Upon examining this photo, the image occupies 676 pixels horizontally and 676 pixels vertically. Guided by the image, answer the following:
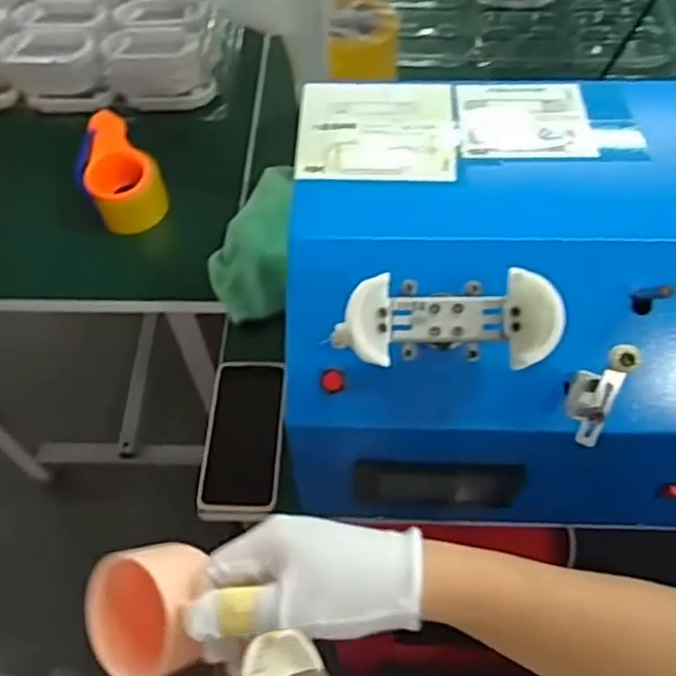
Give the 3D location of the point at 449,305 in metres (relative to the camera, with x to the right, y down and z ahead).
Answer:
(0.074, -0.022, 0.454)

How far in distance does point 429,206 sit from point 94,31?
2.257ft

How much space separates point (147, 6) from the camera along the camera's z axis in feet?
3.402

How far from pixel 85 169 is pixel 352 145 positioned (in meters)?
0.456

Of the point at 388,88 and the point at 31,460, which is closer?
the point at 388,88

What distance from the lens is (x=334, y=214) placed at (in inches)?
21.46

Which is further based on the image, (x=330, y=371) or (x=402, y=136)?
(x=402, y=136)

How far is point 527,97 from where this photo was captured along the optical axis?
1.942ft

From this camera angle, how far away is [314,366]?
50.8 cm

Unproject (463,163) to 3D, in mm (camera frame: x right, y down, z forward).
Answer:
(101, -140, 550)

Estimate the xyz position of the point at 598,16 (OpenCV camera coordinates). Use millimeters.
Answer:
(426, -526, 1121)

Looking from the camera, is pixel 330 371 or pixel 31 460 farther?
pixel 31 460

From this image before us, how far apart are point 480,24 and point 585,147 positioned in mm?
679

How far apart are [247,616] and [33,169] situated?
2.841 feet

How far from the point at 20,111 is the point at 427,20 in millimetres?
662

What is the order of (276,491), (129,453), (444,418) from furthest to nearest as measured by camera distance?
(129,453) → (276,491) → (444,418)

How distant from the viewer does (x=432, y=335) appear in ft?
1.493

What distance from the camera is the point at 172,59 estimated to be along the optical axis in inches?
38.49

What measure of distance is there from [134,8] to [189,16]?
96mm

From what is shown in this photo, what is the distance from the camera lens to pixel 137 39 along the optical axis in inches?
38.65

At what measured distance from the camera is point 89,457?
4.426ft

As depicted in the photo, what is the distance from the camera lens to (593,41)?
3.468ft

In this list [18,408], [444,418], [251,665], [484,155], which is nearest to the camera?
[251,665]
